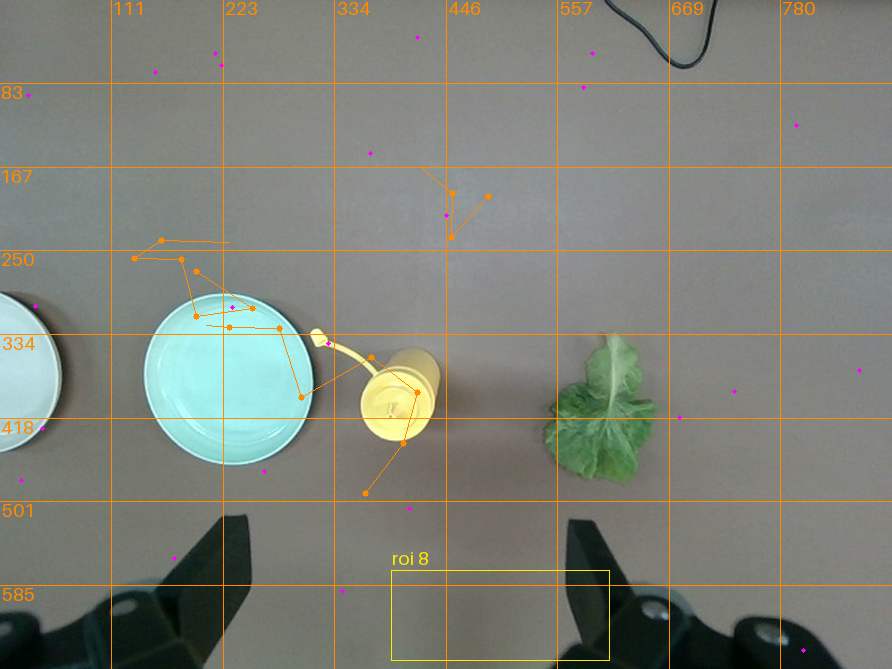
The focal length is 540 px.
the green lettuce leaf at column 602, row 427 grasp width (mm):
108
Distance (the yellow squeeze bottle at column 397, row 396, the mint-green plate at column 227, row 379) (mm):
281
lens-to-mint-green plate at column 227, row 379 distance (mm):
632
